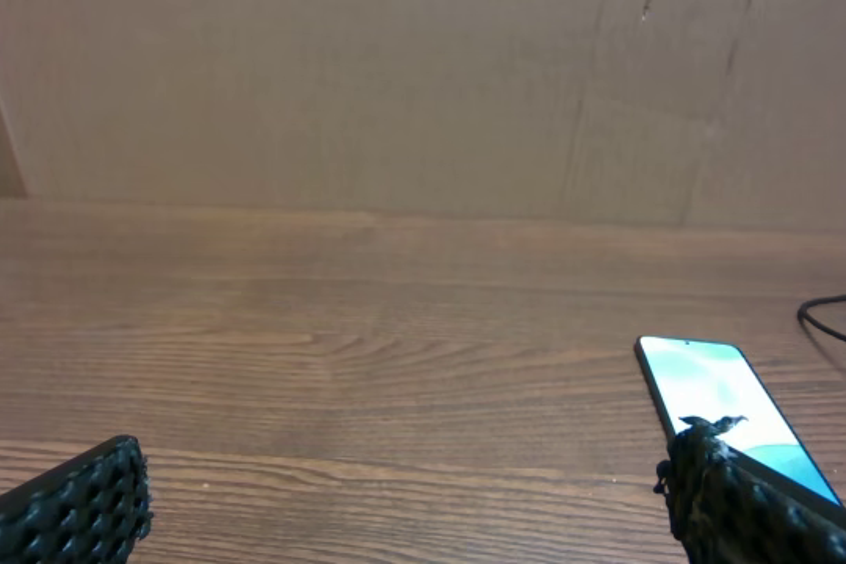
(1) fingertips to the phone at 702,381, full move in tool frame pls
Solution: Shift 8.5 in right, 5.7 in down and 8.5 in forward.
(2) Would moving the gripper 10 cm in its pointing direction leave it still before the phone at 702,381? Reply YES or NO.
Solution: YES.
